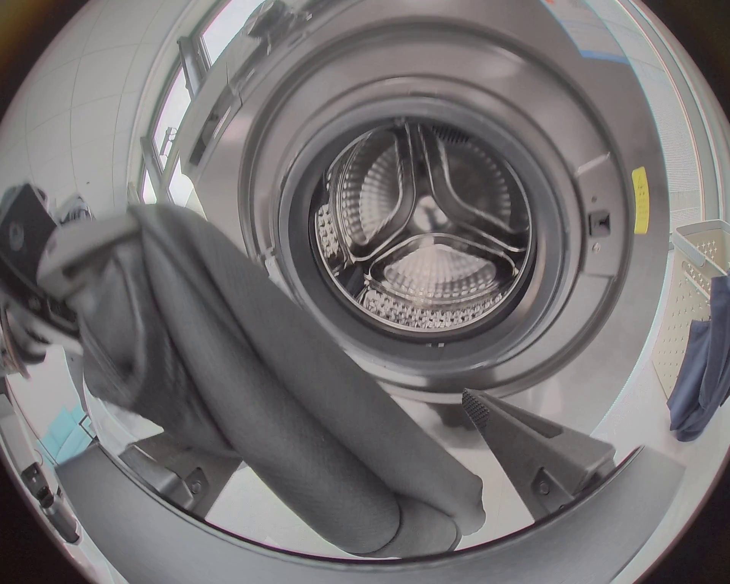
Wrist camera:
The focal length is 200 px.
- The point at (404, 397) and the steel drum @ (425, 229): how much farther off is the second one? Measure in cm. Use a full sentence.
- The front-to-back separation from the point at (404, 397) back to the steel drum @ (425, 229) is 13.0 cm.
- How much further away from here is the point at (458, 186) than the point at (292, 245)? Measure in cm. Use a full sentence.
- The offset in depth of the point at (458, 186) relative to the point at (292, 245) is 11.1 cm.
- closer one? the point at (420, 302) / the point at (454, 208)
Use a full sentence.
- Weighing the point at (420, 302) against the point at (454, 208) for camera distance, the nearer is the point at (454, 208).
- Find the depth of the point at (456, 290). Measure in cm. Use a full sentence.
- Seen from the camera, the point at (456, 290) lies at a depth of 47.0 cm.
- Camera distance of the point at (372, 185)? Measure in cm. Use a full sentence.
- In this image, the depth of the point at (372, 185) is roughly 44.6 cm.
